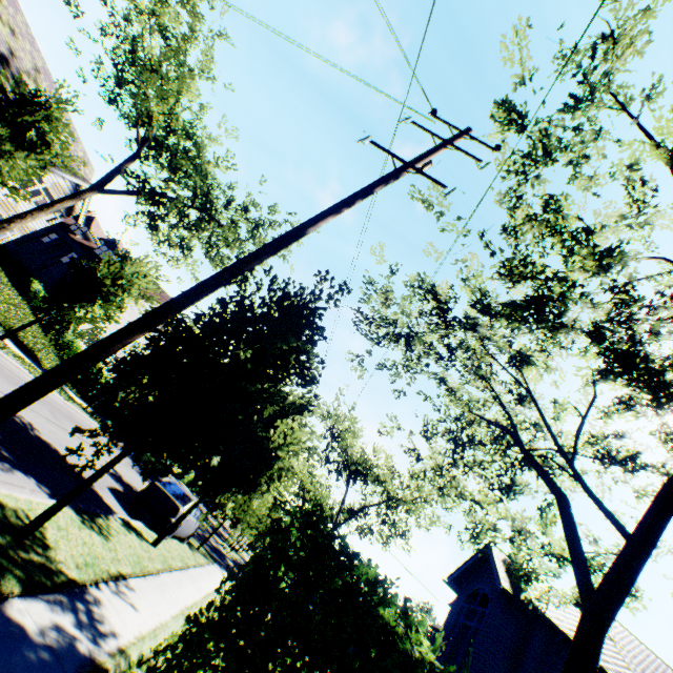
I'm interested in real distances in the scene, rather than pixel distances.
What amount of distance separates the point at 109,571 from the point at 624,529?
33.6ft

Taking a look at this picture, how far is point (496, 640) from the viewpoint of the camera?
13.0 metres

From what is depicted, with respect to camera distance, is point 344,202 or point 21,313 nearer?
point 344,202

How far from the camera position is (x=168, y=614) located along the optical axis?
7.66 meters

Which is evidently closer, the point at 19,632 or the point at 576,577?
the point at 19,632

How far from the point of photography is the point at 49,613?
4.34 m

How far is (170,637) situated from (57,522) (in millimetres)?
3303

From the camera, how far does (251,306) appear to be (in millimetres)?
7188

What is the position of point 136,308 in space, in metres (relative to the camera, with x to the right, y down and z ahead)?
(-21.84, -3.04, 36.69)

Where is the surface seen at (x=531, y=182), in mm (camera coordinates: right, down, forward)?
(4887, -3859, 8430)

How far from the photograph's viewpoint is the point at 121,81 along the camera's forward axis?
18922mm

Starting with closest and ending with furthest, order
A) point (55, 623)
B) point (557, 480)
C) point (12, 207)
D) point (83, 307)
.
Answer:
point (55, 623), point (557, 480), point (83, 307), point (12, 207)

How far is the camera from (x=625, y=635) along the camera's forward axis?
16.9 m

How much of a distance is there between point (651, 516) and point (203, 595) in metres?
12.9

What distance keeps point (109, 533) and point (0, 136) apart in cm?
1125

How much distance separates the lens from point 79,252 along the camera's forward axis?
37062 millimetres

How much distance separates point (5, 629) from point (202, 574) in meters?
12.5

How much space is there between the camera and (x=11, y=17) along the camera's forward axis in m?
22.1

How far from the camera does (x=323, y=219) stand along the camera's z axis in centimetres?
588

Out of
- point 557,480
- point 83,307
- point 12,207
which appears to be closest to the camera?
point 557,480

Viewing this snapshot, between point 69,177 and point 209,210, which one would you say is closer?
point 209,210

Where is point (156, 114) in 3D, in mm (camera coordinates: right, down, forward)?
(-9463, -11670, 17656)

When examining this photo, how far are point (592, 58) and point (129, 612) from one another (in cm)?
1318
